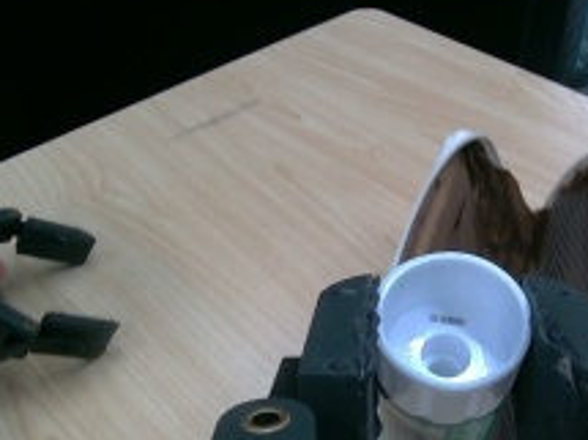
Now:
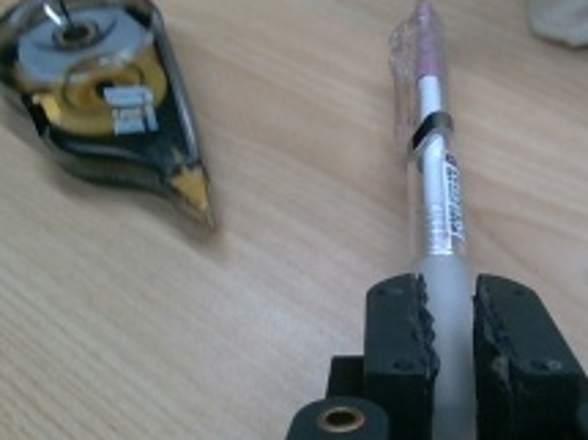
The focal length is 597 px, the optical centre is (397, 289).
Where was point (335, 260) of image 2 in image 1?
out of view
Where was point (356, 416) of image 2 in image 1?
on the gripper
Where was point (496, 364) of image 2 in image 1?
on the gripper
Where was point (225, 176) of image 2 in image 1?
out of view
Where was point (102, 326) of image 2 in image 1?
out of view
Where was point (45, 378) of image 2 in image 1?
out of view
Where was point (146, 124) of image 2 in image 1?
out of view
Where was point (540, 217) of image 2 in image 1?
out of view
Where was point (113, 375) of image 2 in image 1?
out of view
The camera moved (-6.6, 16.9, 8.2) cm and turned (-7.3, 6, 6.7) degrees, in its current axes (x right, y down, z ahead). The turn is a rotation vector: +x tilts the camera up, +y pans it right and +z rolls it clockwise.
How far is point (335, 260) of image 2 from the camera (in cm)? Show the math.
In image 1: out of view, so can't triangulate
Depth: about 13.9 cm
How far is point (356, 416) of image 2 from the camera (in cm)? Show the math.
In image 1: it moves with the camera, so can't triangulate
Depth: about 7.0 cm
